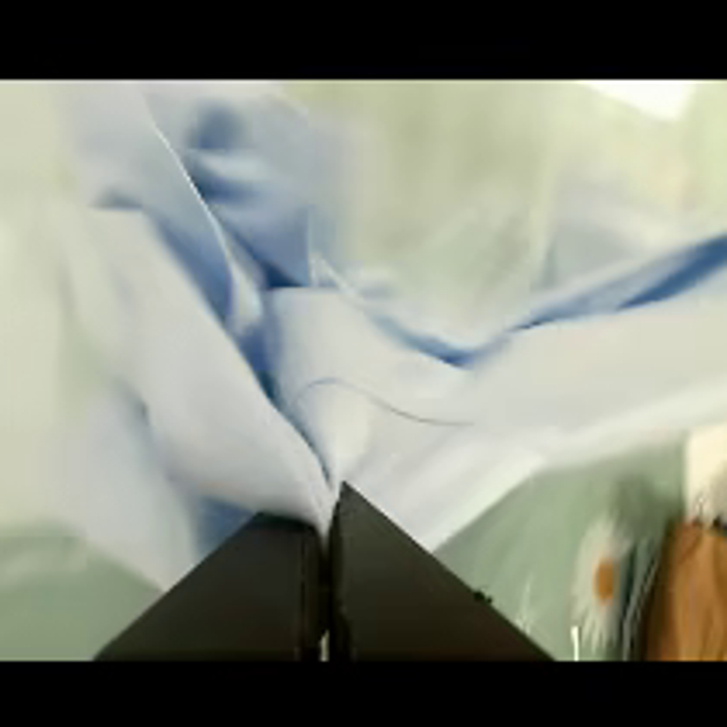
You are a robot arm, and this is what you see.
Q1. For this image, determine the depth of the point at <656, 143>. Measure in centimeters. No need to be exact.
A1. 73

Q2. how far between the point at <656, 143> and the point at <725, 527>
Measure in centimeters. No need to be exact.
A2. 46

Q3. Find the distance between the point at <441, 140> and the camera. Measure in centimeters. No need to be exact.
A3. 55

Q4. How far off is the point at <15, 628> from the point at <441, 140>? Measure in centimeters. No need to be exact.
A4. 39

Q5. For this image, is the point at <624, 174> less than 200 cm away from the camera?
A5. yes

Q6. Let me know the depth of the point at <489, 572>. Measure in centimeters. No need to be exact.
A6. 65

Q7. Is the point at <15, 628> less than 48 cm from the camera?
A7. yes

